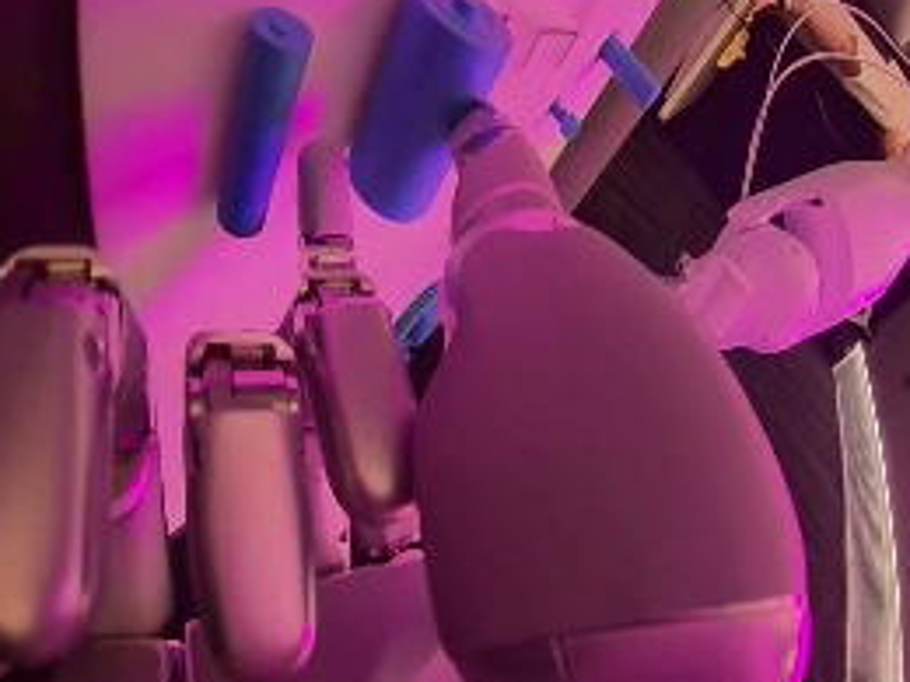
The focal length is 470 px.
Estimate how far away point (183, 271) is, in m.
0.14
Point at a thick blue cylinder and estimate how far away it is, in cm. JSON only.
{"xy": [428, 89], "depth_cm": 12.7}
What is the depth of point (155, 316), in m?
0.14
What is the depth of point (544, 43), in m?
0.17
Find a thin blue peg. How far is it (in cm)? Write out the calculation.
Location: (257, 113)
Edges: (230, 231), (285, 11)
Apparent size = sqrt((285 - 230)^2 + (231 - 11)^2) = 227 px
Real size: about 4.8 cm
Distance = focal length * real size / apparent size = 470 * 4.8 / 227 = 9.9 cm
